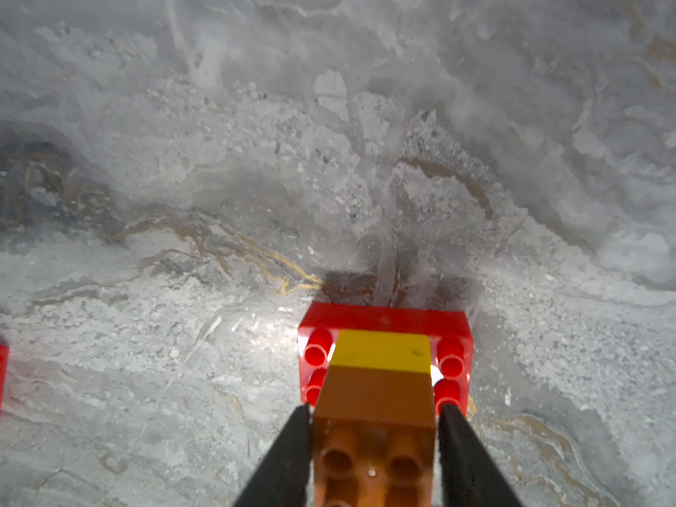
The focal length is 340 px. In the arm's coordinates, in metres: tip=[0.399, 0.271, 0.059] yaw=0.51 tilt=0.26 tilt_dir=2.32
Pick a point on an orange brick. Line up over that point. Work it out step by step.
Orange brick: pixel (373, 460)
Spot straight below the gripper: (381, 426)
Offset right in the image ≈ -0.001 m
Offset up in the image ≈ 0.002 m
Image right, in the arm's axes = (cos(yaw), sin(yaw)) = (cos(0.51), sin(0.51)) = (0.873, 0.488)
Image up, in the arm's axes = (-sin(yaw), cos(yaw)) = (-0.488, 0.873)
Move = offset right × image right + offset up × image up = -0.001 × (0.873, 0.488) + 0.002 × (-0.488, 0.873) = (-0.002, 0.001) m
New position = tip + move = (0.399, 0.271) + (-0.002, 0.001) = (0.397, 0.272) m
Length of the move = √((-0.002)² + 0.001²) = 0.002 m
Lined up before moving (within 0.02 m)? 0.002 < 0.02, so yes
